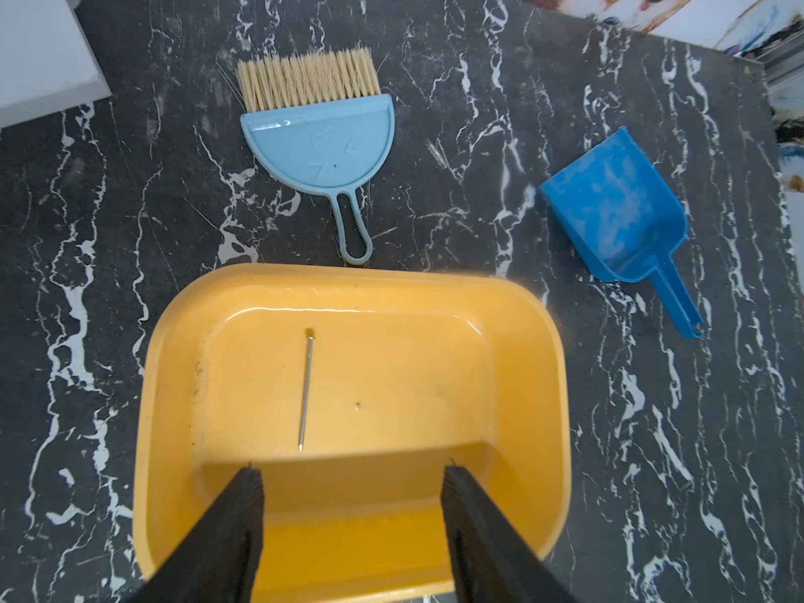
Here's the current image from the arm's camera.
**Question:** What's the gripper-frame vertical offset between the gripper's line and the light blue brush at (317,140) in cm? Return JSON. Positive means down.
**Answer:** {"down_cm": -7.0}

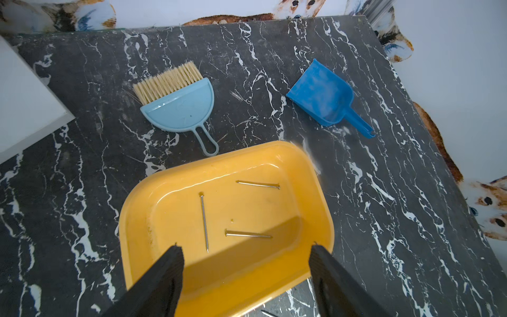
**Question:** What's the gripper-frame vertical offset between the gripper's line and the light blue hand brush at (178,107) in cm? Return JSON. Use signs: + is down.
**Answer:** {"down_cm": -2.4}

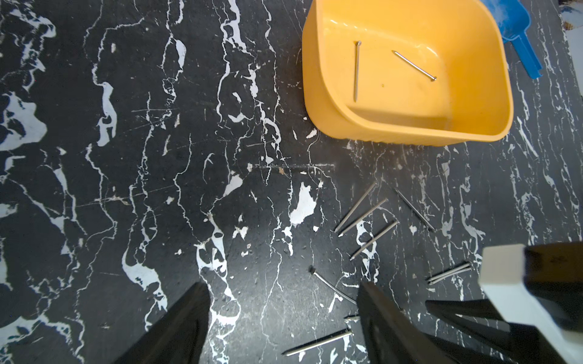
**Question:** What's the gripper-frame vertical offset between the gripper's line and the yellow storage box at (331,120) in cm? Return JSON. Count down as positive.
**Answer:** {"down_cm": -4.9}

